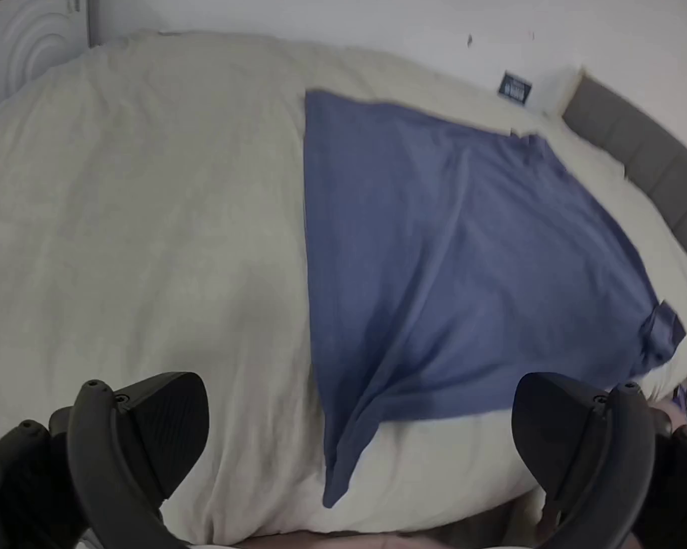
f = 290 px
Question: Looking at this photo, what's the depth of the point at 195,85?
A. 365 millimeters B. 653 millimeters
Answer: A.

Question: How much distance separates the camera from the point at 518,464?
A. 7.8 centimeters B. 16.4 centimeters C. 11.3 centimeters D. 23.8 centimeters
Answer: B.

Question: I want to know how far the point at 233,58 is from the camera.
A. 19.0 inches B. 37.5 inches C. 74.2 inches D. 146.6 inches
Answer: A.

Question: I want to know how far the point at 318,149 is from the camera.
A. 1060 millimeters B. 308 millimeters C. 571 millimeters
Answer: B.

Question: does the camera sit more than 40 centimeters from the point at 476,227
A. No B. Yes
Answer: A.

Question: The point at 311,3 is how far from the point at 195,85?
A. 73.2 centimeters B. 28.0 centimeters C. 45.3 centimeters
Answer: A.

